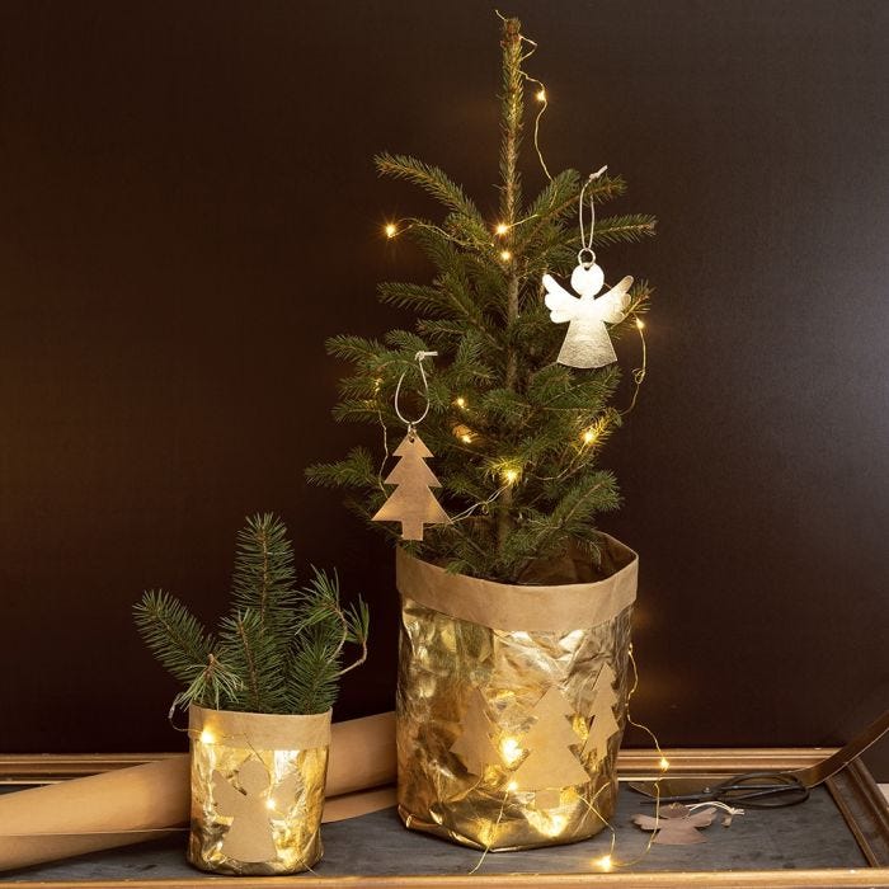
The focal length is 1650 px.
- Looking at the gold paper plant pot near 511,702, how wide is it in meters?
- 0.19 m.
- how far between the gold paper plant pot near 511,702 and the folded paper cuff near 525,598
(Unit: meters)
- 0.09 m.
- Do you know how wide the angel ornament near 587,304 is in meters?
- 0.07 m.
- What's the depth to the gold paper plant pot near 511,702 in meters?
- 1.37 m.
- How long is the folded paper cuff near 525,598, measured along its longest visible side in meters?
- 0.20 m.
